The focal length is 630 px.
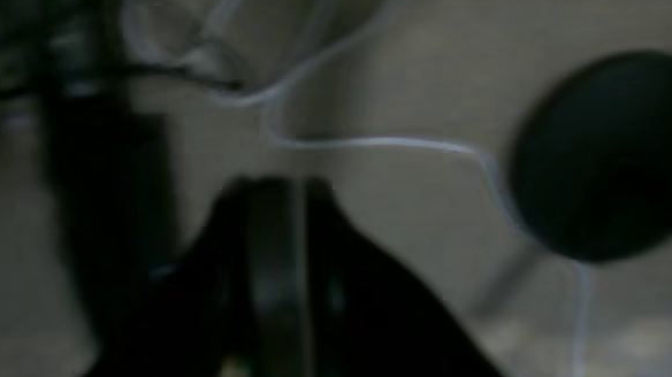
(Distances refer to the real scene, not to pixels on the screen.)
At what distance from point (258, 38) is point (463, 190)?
24.9cm

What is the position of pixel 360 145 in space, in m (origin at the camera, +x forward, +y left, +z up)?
(0.619, -0.022, 0.039)

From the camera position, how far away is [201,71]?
0.575 meters

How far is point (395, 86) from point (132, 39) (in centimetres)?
23.5

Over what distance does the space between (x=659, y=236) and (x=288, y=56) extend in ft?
1.387

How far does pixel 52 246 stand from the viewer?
0.629m

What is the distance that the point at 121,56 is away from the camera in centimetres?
53.7

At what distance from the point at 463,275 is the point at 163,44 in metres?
0.382

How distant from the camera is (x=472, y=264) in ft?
2.238

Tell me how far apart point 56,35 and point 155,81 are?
0.118 metres

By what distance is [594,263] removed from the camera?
68.2cm

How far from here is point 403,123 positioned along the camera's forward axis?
24.17 inches

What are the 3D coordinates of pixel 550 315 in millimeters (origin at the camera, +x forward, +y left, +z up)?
(716, -241, -146)

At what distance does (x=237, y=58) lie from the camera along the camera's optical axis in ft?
1.893

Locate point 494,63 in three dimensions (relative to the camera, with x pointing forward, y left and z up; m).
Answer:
(0.599, -0.141, 0.109)

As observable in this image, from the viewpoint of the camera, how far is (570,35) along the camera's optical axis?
1.951 ft

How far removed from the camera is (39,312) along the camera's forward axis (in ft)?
2.155

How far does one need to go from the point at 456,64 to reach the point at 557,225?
0.657 feet
